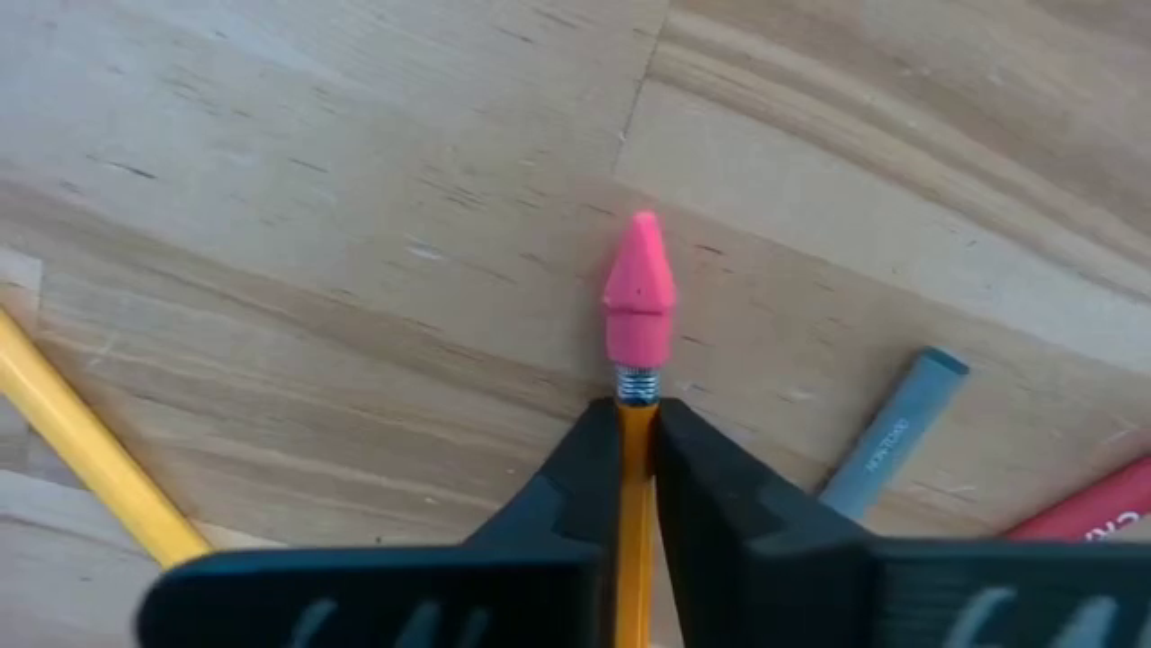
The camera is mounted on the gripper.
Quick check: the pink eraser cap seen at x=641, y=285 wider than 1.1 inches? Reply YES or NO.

NO

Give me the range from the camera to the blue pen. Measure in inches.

4.3 inches

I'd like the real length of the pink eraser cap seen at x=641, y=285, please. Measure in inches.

1.0 inches

